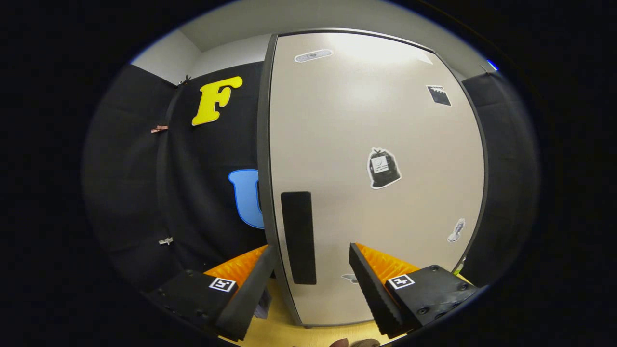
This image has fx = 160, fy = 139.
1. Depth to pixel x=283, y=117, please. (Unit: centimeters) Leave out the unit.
18.0
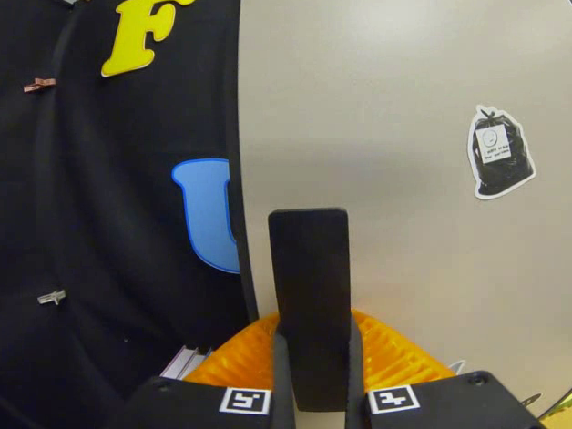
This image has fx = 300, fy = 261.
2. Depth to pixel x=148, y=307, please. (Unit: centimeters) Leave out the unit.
72.6
